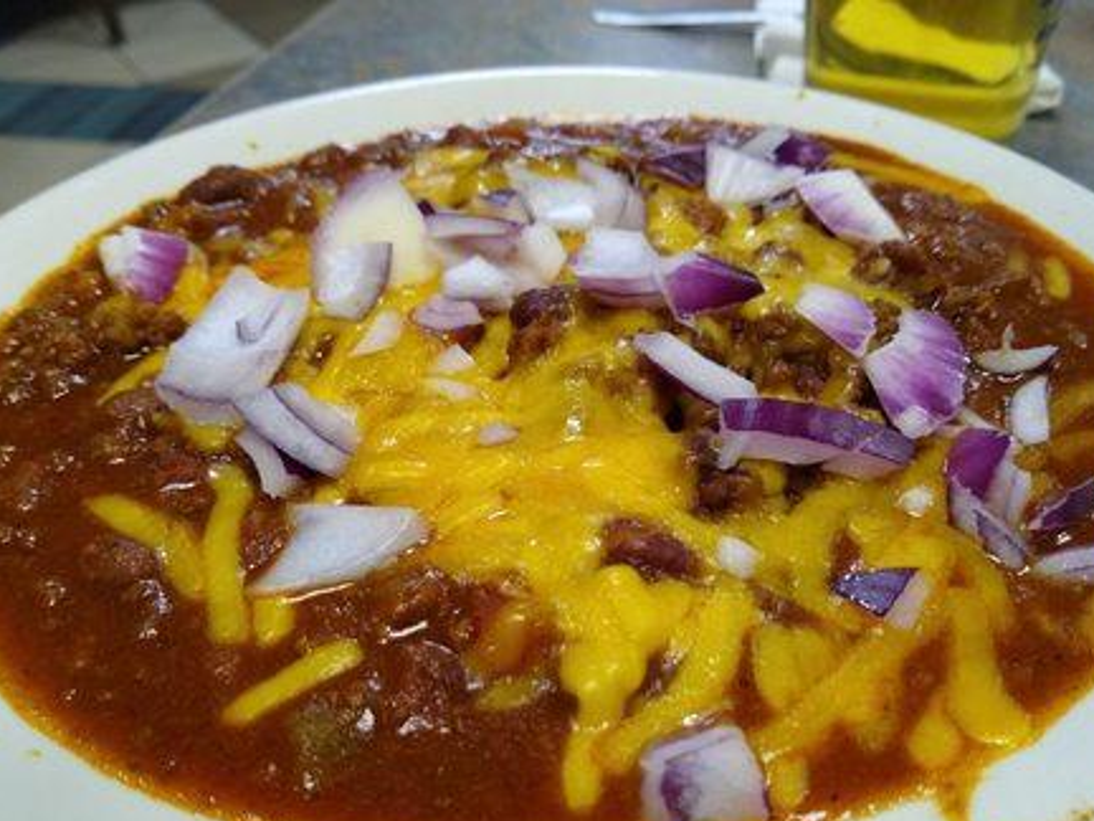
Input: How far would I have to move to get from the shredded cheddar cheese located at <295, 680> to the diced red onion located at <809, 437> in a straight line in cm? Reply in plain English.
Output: About 7.0 centimetres, straight-line.
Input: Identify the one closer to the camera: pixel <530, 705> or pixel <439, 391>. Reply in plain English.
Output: The nearer one is pixel <530, 705>.
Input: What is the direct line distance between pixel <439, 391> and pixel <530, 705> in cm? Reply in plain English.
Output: The distance is about 5.2 centimetres.
